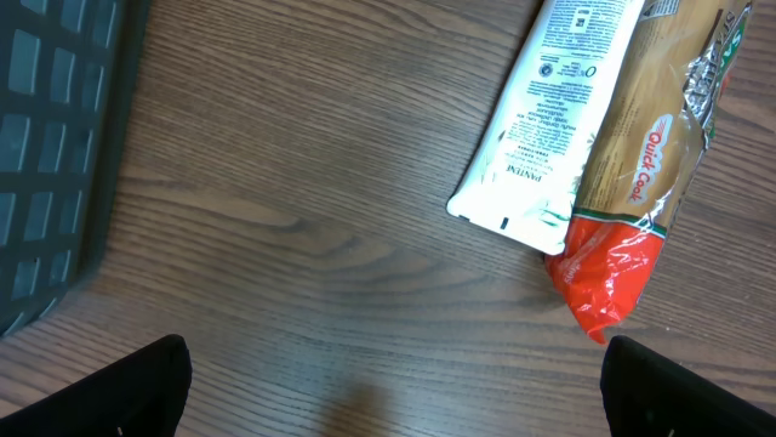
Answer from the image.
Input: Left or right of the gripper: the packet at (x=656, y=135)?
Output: Right.
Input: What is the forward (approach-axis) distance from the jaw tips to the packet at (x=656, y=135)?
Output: 0.137 meters.
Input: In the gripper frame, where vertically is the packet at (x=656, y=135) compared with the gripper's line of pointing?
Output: Up by 0.021 meters.
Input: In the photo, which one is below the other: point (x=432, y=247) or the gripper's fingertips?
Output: The gripper's fingertips.
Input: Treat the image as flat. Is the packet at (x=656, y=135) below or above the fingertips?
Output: Above.
